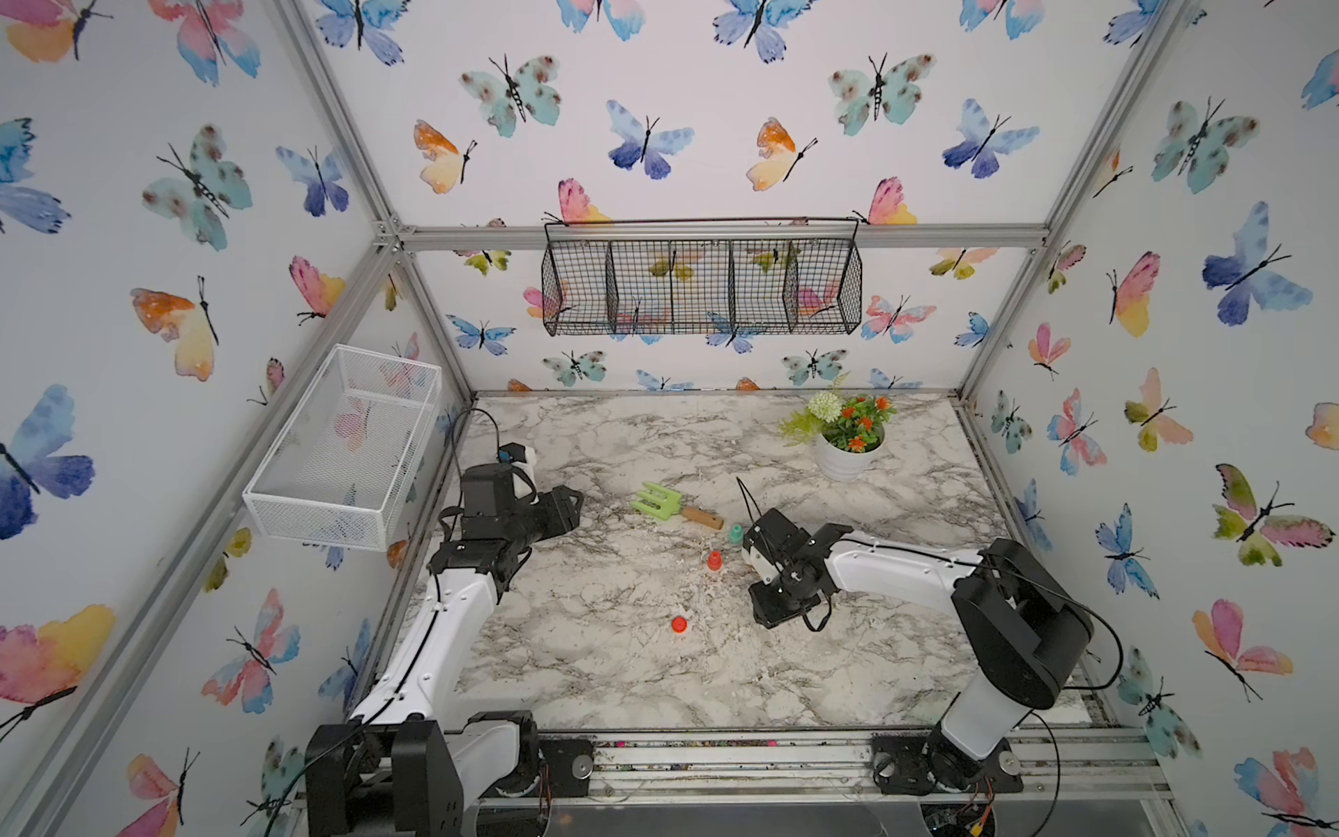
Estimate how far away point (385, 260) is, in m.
0.938
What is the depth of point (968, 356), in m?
1.192
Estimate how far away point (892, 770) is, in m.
0.745
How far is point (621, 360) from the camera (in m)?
1.208
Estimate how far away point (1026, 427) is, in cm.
106.2
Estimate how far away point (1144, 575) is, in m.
0.778
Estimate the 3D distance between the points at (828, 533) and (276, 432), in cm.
69.6
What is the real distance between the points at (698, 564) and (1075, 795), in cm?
63.2
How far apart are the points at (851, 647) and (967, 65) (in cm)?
91.0
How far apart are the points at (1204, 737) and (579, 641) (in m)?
0.886
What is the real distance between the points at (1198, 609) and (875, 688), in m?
0.435
